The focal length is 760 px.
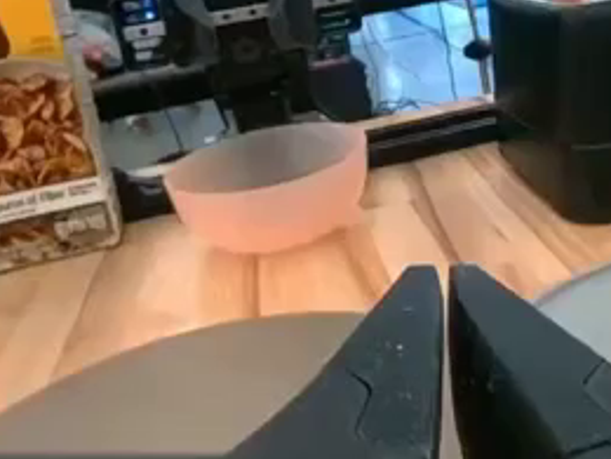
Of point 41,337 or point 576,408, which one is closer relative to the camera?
point 576,408

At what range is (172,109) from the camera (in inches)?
48.49

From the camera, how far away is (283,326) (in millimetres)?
514

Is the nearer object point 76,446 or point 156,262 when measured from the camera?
point 76,446

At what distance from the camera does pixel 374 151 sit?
76.8cm

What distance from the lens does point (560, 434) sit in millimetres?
61

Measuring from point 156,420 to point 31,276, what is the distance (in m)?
0.292

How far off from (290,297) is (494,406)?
474 mm

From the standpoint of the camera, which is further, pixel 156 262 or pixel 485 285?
pixel 156 262

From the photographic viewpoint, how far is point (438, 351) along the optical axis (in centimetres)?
7.7

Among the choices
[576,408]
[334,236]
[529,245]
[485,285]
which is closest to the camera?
[576,408]

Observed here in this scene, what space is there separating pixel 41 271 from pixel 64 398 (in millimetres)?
232

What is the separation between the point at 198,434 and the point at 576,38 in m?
0.346

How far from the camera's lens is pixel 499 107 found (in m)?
0.680

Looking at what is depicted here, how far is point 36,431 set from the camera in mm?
465

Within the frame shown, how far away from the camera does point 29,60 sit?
2.135 ft

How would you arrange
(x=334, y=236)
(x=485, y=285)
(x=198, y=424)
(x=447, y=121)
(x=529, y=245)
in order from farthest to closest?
(x=447, y=121) → (x=334, y=236) → (x=529, y=245) → (x=198, y=424) → (x=485, y=285)

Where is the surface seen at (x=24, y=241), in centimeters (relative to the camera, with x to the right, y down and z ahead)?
(-24.7, 0.9, 70.3)

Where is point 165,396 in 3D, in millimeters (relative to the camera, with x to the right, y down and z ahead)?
(-80, 97, 467)

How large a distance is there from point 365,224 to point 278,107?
16.5 centimetres

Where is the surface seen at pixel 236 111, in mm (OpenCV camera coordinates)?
(-65, -114, 734)

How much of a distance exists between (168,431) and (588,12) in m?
0.373

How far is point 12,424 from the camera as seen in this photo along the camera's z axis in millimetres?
476
